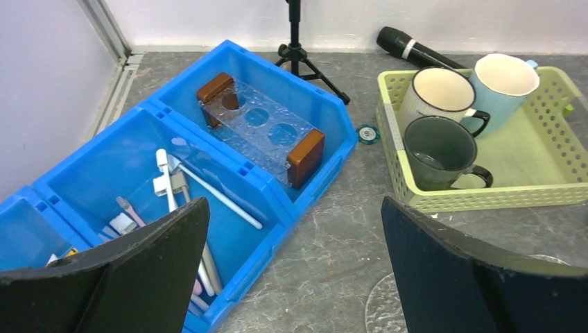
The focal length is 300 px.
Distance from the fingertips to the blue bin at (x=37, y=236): 36 cm.
